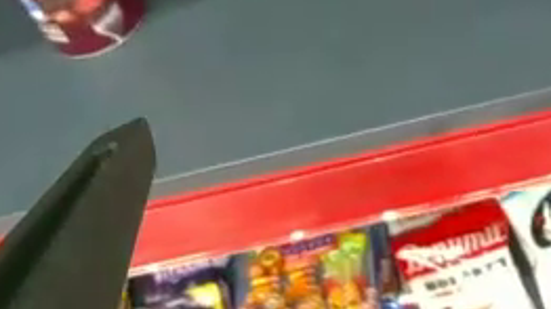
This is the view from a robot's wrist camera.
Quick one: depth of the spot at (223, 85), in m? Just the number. 0.398
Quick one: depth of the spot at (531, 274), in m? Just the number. 0.675
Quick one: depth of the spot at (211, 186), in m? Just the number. 0.362
